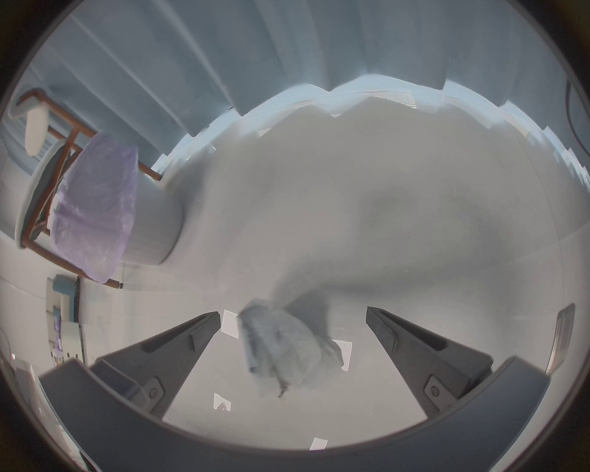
Q: What's the distance to the spot at (249, 275) from the camera position (m)?
A: About 0.202 m
Q: Where along the depth axis is the spot at (172, 131), counting from the camera (m)?
A: About 0.405 m
Q: Give me the depth of the spot at (328, 281). Use m.
A: About 0.168 m
Q: Let me know the depth of the spot at (369, 300). Use m.
A: About 0.147 m
Q: Next: the spot at (321, 141) or the spot at (326, 253), which is closer to the camera?
A: The spot at (326, 253)
